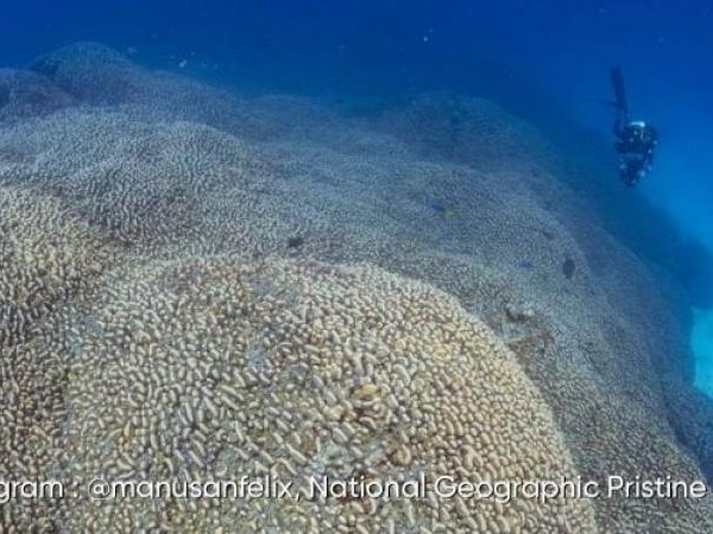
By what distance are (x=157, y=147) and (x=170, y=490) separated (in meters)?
5.06

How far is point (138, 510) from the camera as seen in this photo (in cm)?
324

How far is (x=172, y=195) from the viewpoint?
6.35 metres

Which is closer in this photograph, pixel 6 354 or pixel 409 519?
pixel 409 519

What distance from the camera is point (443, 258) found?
7006 mm

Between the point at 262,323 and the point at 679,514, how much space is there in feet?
13.5

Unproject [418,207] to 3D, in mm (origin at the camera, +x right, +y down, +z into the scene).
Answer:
(1015, -979, 9028)

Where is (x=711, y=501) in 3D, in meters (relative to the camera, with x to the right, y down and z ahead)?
(3.29, 2.18, 5.25)

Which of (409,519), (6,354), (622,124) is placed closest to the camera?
(409,519)

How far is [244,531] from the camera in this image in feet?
10.0

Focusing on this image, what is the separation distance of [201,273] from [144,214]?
6.53ft

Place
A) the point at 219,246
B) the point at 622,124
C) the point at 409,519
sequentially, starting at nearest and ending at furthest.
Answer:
the point at 409,519, the point at 219,246, the point at 622,124

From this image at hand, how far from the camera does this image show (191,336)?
3.82 meters

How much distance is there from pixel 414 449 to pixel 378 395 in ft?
1.20

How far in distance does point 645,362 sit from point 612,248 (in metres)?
5.04

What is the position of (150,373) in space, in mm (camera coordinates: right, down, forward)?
(-1394, 719, 3678)

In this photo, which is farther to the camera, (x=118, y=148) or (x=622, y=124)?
(x=622, y=124)

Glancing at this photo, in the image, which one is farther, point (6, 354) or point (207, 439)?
point (6, 354)

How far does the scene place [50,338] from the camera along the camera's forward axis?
4258 millimetres

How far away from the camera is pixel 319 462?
10.3 feet

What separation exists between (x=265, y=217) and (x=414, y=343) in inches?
138

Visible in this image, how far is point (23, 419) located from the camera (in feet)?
12.5

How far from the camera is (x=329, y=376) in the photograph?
340 cm
